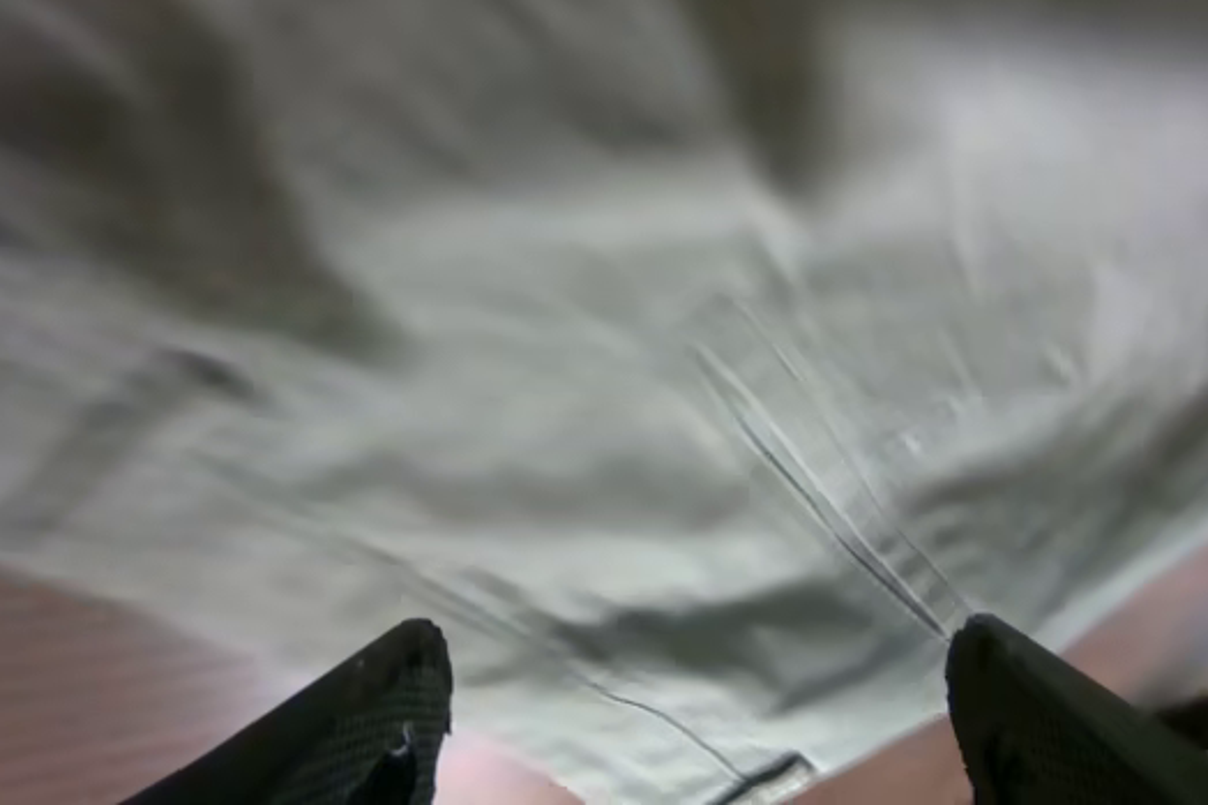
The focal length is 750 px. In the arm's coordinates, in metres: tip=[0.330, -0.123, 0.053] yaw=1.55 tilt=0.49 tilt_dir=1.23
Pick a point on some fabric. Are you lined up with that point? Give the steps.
Fabric: at (648, 321)
Spot straight below the gripper: (543, 390)
Offset right in the picture ≈ 0.022 m
Offset up in the picture ≈ 0.009 m
Picture right, in the arm's axes = (cos(yaw), sin(yaw)) = (cos(1.55), sin(1.55)) = (0.021, 1.000)
Picture up, in the arm's axes = (-sin(yaw), cos(yaw)) = (-1.000, 0.021)
Move = offset right * picture right + offset up * picture up = 0.022 * (0.021, 1.000) + 0.009 * (-1.000, 0.021) = (-0.009, 0.022) m
New position = tip + move = (0.330, -0.123) + (-0.009, 0.022) = (0.321, -0.101) m
Length of the move = sqrt((-0.009)^2 + 0.022^2) = 0.024 m
Lined up (within 0.02 m)? 0.024 >= 0.02, so no
